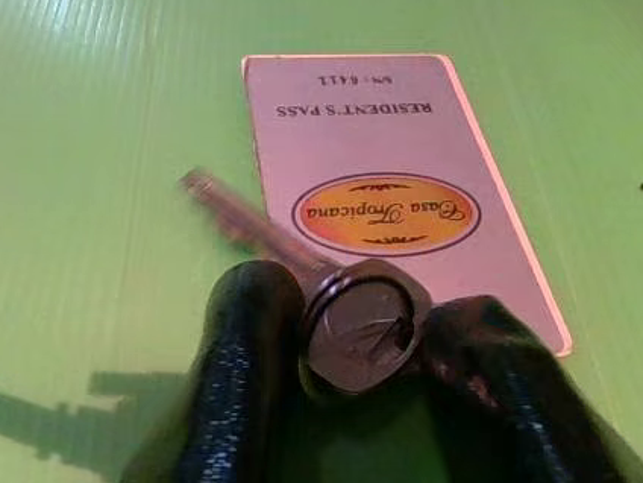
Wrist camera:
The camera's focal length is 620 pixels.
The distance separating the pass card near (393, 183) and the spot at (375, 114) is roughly 0.02 m.
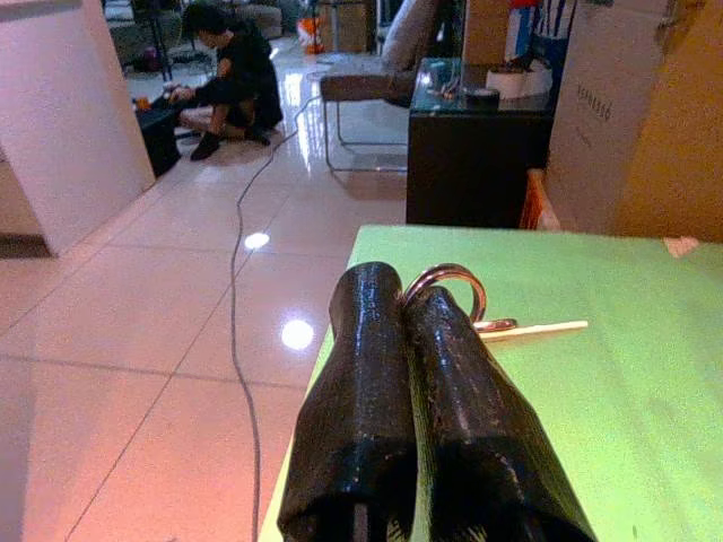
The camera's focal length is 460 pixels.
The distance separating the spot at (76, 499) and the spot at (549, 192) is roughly 0.99 m.
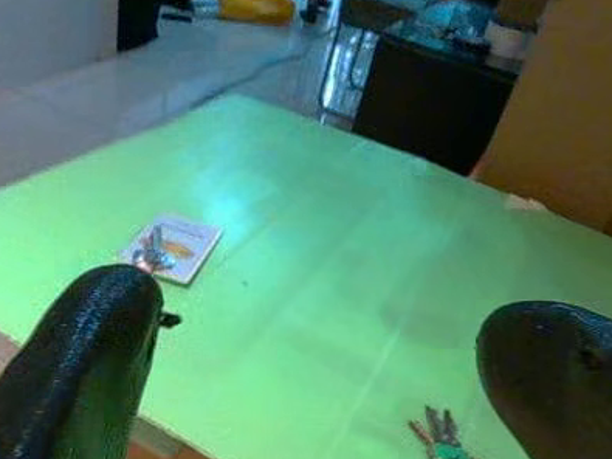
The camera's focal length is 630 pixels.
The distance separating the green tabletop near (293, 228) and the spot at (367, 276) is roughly 0.07 m.
